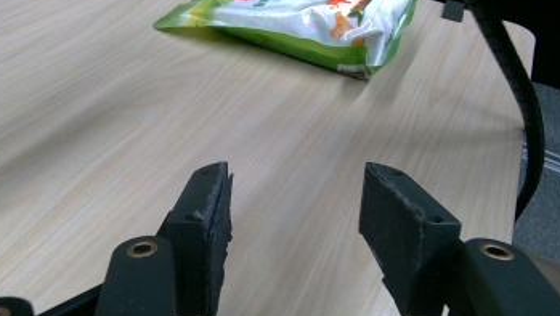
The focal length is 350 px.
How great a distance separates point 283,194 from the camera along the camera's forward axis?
0.202 meters

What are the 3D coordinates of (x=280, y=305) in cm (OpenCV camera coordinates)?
(0.0, 6.9, 15.9)

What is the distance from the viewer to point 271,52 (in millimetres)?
302

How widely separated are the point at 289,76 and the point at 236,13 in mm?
70

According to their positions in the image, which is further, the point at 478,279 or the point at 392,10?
the point at 392,10

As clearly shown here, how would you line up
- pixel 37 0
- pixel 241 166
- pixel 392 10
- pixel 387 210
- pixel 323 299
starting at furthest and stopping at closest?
pixel 37 0, pixel 392 10, pixel 241 166, pixel 323 299, pixel 387 210

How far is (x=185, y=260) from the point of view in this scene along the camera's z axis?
0.073 metres

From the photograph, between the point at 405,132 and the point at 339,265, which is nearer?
the point at 339,265

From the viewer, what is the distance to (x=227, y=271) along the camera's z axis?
0.551 feet

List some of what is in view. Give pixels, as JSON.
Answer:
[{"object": "black cable", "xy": [512, 81]}]

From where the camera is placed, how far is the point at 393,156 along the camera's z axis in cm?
23.2

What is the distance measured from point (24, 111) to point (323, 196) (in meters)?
0.206

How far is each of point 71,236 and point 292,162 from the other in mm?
129

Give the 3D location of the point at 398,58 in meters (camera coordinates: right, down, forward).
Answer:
(0.104, -0.087, 0.313)

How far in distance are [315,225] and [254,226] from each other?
33 millimetres

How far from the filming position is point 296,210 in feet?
0.641

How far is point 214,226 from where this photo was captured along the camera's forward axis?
7.8 cm

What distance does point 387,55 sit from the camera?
276 mm
